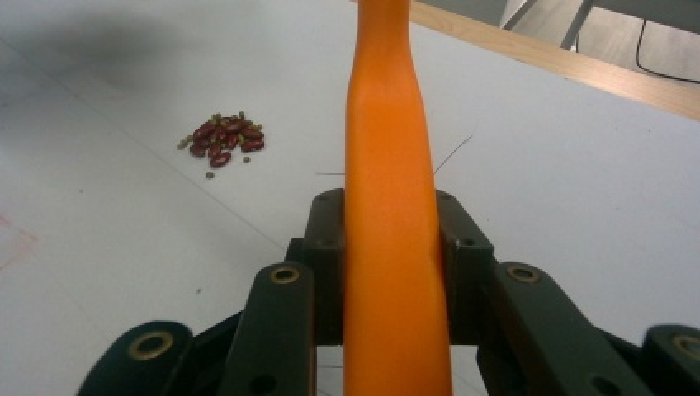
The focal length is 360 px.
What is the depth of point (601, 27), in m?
1.81
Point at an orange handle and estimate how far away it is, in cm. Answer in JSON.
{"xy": [397, 339], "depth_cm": 7.3}
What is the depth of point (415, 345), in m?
0.07
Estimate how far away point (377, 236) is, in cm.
8.4
